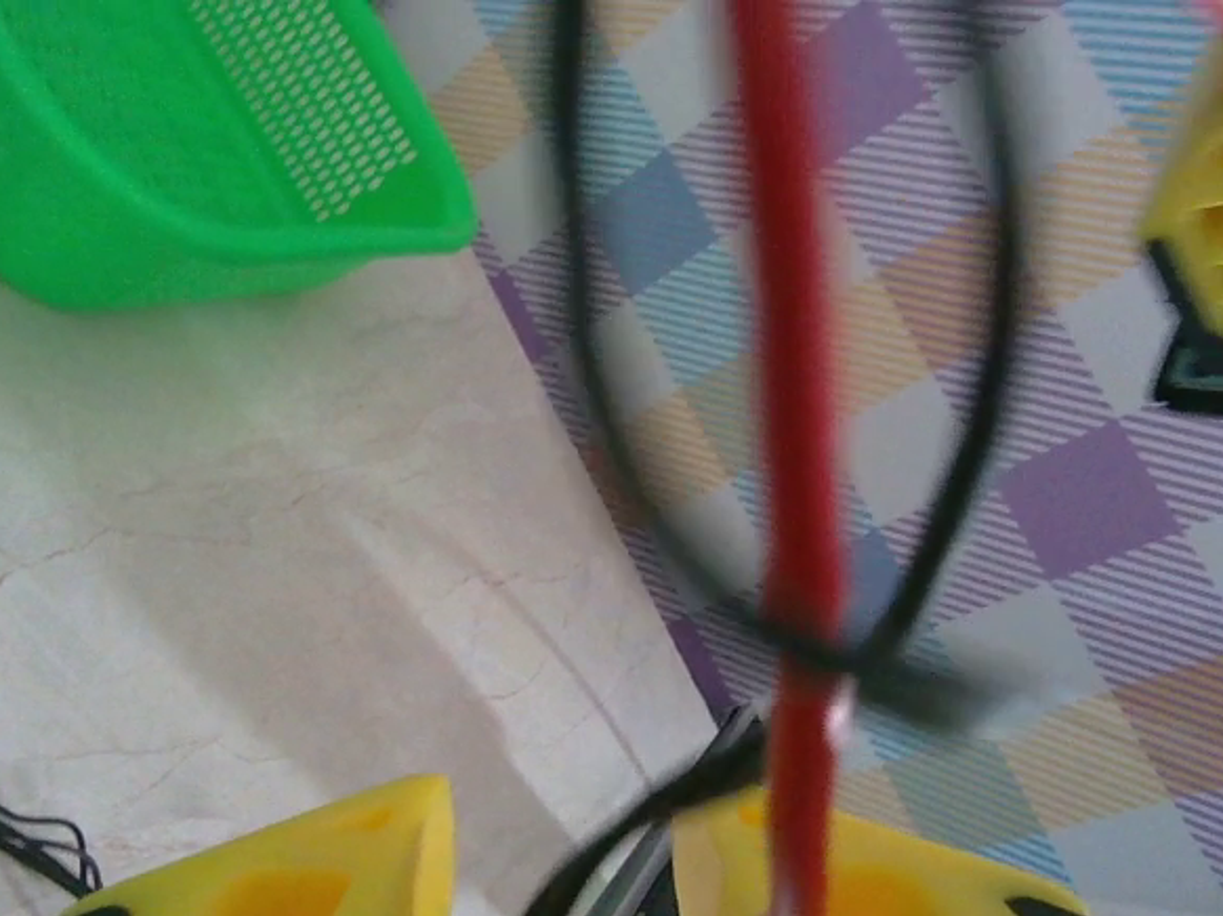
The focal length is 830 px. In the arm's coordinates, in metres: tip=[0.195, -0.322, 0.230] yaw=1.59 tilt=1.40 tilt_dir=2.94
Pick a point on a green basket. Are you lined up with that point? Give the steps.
Green basket: pixel (179, 167)
Where the gripper would land, going straight down: below the picture
Error right in the picture ≈ -0.072 m
Error up in the picture ≈ 0.380 m
Picture right, in the arm's axes = (cos(yaw), sin(yaw)) = (cos(1.59), sin(1.59)) = (-0.019, 1.000)
Picture up, in the arm's axes = (-sin(yaw), cos(yaw)) = (-1.000, -0.019)
Move = error right · picture right + error up · picture up = -0.072 · (-0.019, 1.000) + 0.380 · (-1.000, -0.019) = (-0.379, -0.079) m
Target = tip + move = (0.195, -0.322) + (-0.379, -0.079) = (-0.184, -0.401) m
Distance to move = √((-0.379)² + (-0.079)²) = 0.387 m
Lined up (within 0.02 m)? 0.387 ≥ 0.02, so no
